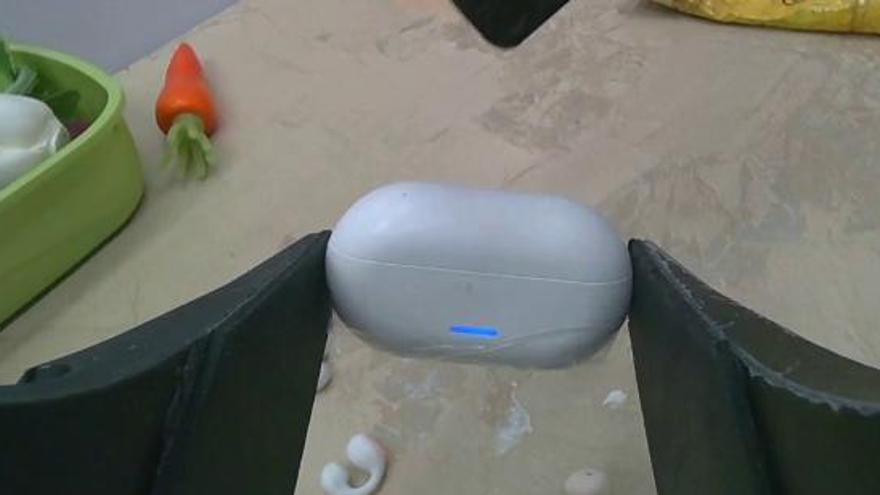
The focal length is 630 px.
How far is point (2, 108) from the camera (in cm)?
35.8
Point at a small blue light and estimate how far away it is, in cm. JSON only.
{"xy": [456, 330], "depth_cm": 12.9}
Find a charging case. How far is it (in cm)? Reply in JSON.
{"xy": [442, 270], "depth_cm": 12.6}
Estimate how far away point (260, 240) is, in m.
0.40
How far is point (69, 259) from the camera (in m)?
0.40
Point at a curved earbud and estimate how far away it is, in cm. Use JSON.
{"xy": [366, 455], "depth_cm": 26.7}
